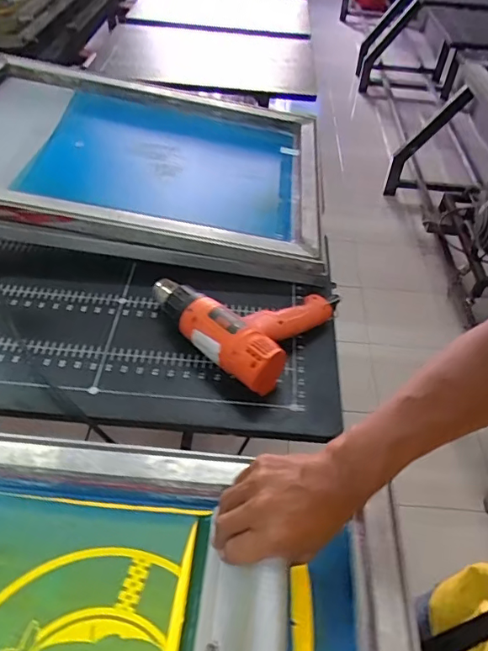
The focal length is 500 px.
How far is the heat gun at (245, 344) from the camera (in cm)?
67.4
